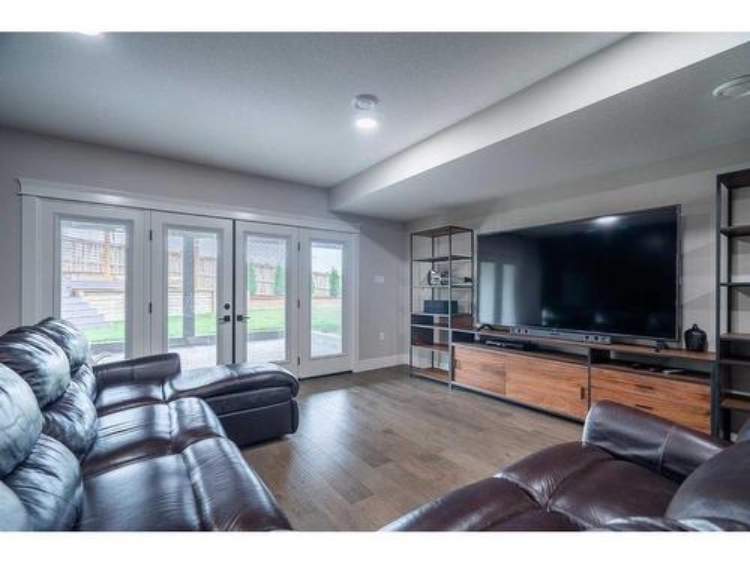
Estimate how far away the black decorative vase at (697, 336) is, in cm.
258.0
